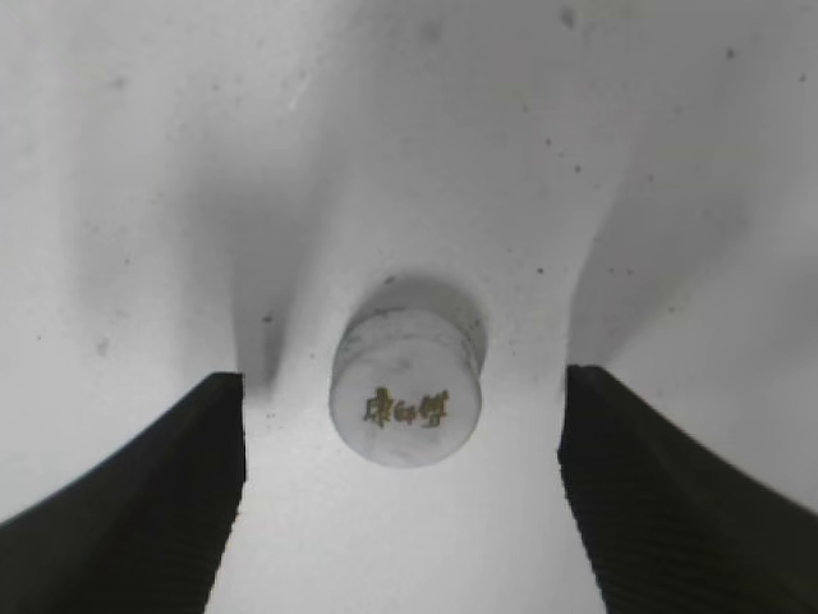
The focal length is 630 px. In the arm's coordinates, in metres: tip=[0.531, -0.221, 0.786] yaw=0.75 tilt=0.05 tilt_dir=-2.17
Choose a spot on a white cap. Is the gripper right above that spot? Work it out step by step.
White cap: at (404, 397)
Spot straight below the gripper: (406, 415)
Offset right in the image ≈ 0.000 m
Offset up in the image ≈ 0.010 m
Image right, in the arm's axes = (cos(yaw), sin(yaw)) = (cos(0.75), sin(0.75)) = (0.732, 0.682)
Image up, in the arm's axes = (-sin(yaw), cos(yaw)) = (-0.682, 0.732)
Move = offset right × image right + offset up × image up = 0.000 × (0.732, 0.682) + 0.010 × (-0.682, 0.732) = (-0.007, 0.007) m
Goal = tip + move = (0.531, -0.221) + (-0.007, 0.007) = (0.524, -0.214) m
Length of the move = √((-0.007)² + 0.007²) = 0.010 m
Lined up (within 0.02 m)? 0.010 < 0.02, so yes
